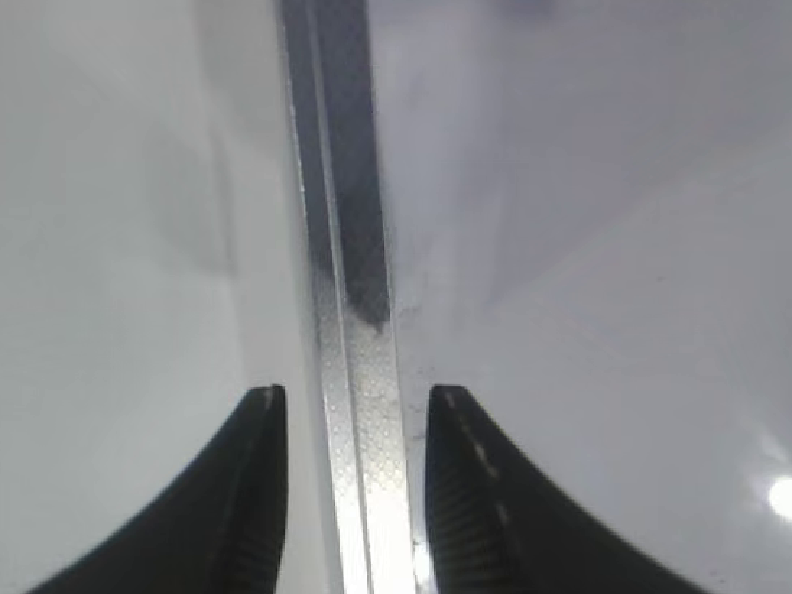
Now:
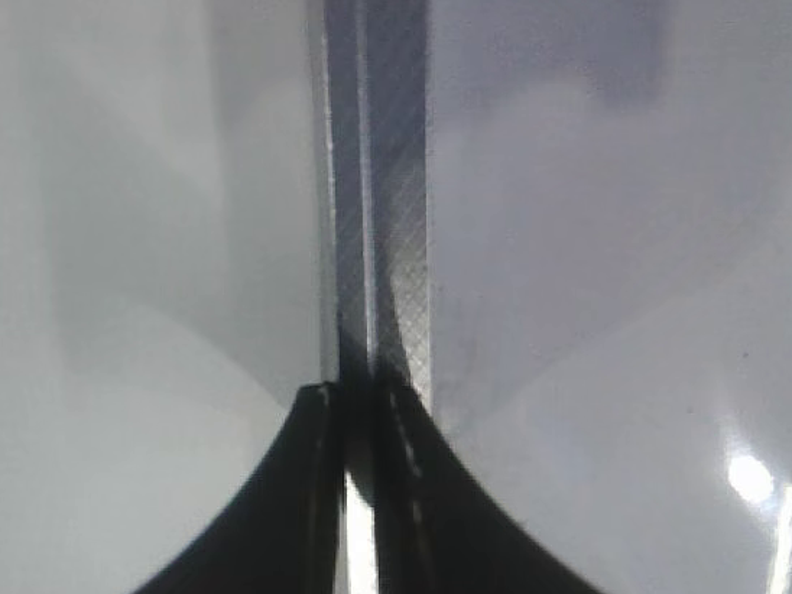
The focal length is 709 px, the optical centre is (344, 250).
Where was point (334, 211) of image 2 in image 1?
[304, 168]
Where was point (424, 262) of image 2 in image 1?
[376, 207]
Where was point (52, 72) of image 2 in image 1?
[88, 66]
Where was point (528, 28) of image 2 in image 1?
[444, 21]
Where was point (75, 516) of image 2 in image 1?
[107, 422]
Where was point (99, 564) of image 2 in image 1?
[126, 464]
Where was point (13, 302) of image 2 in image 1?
[59, 245]
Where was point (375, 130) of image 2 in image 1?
[332, 103]
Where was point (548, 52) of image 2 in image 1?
[462, 40]
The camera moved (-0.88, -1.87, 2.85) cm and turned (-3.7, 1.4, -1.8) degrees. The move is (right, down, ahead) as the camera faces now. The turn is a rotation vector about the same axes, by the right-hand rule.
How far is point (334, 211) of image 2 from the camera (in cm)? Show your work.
Same point in image 1: (304, 168)
Lens distortion: small
Corrected for the turn = (304, 168) rotated by (3.7, -1.4, 1.8) degrees = (289, 120)
Parallax in y = 120 - 211 = -91 px
Pixels from centre = 120 - 250 = -130 px
Depth = (focal length * move down - pixels from centre * move ahead) / parallax = (709 * (-1.87) - (-130) * 2.85) / (-91) = (-1325.83 - (-370.5)) / (-91) = -955.33 / (-91) = 10.5 cm
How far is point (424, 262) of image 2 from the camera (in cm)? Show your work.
Same point in image 1: (376, 207)
Lens distortion: small
Corrected for the turn = (376, 207) rotated by (3.7, -1.4, 1.8) degrees = (361, 162)
Parallax in y = 162 - 262 = -100 px
Pixels from centre = 162 - 250 = -88 px
Depth = (focal length * move down - pixels from centre * move ahead) / parallax = (709 * (-1.87) - (-88) * 2.85) / (-100) = (-1325.83 - (-250.8)) / (-100) = -1075.03 / (-100) = 10.8 cm
